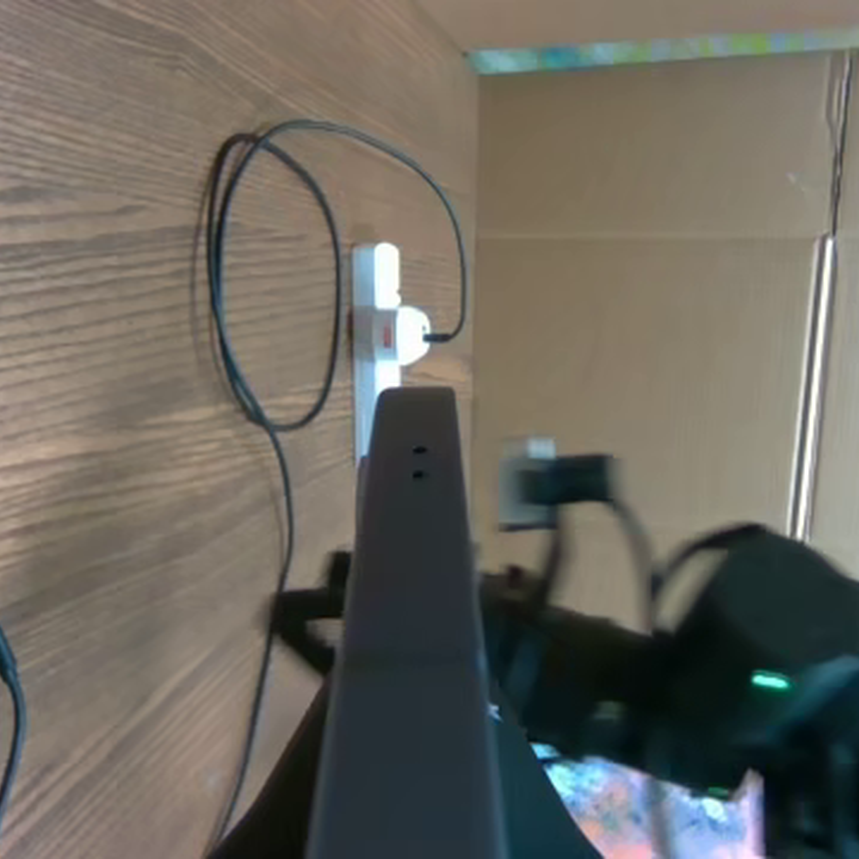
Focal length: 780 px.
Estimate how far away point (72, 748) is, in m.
0.40
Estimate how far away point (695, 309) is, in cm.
97.7
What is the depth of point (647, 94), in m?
0.96
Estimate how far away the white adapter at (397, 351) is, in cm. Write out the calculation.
Actual size ≈ 6.4 cm
Edges: (354, 351), (425, 351)
Size in the image = 425 − 354 = 71 px
Depth = focal length × actual size ÷ size in the image = 780 × 6.4 ÷ 71 = 70.3 cm
